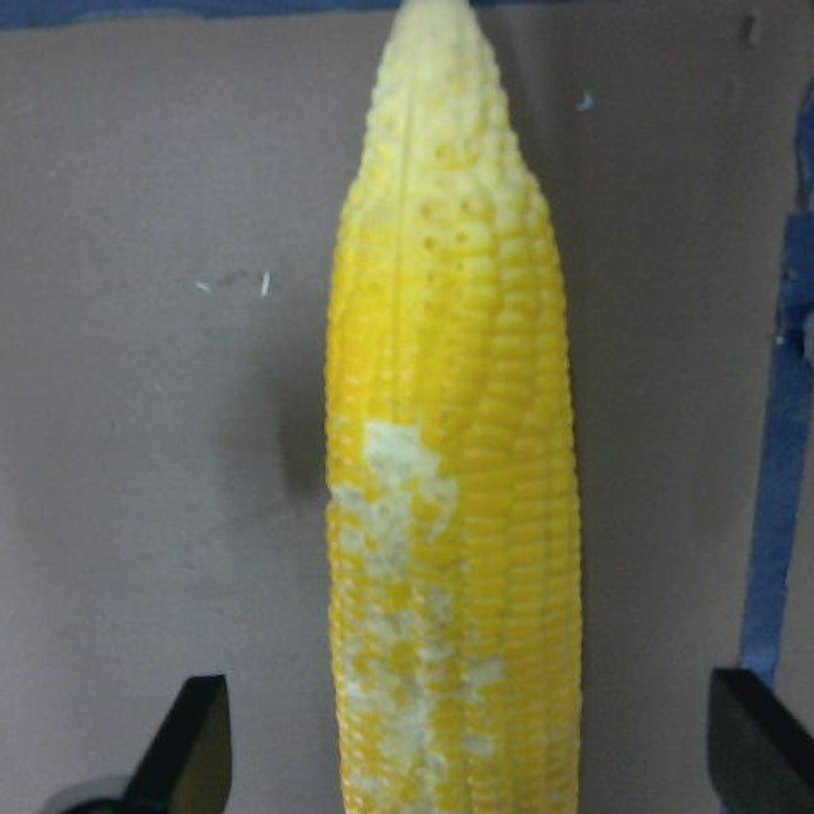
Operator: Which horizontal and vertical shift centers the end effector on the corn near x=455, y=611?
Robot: Left: 0.1 inches; up: 0.9 inches
